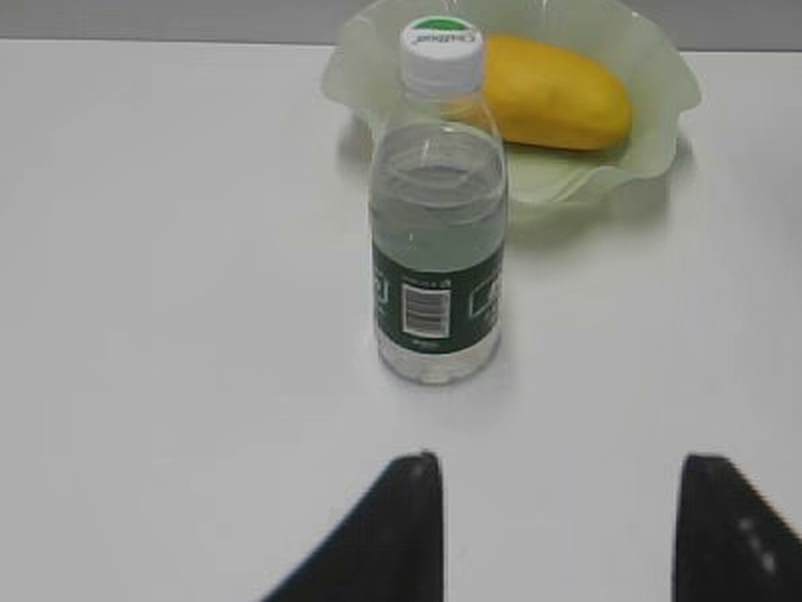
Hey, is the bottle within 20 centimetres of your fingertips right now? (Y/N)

N

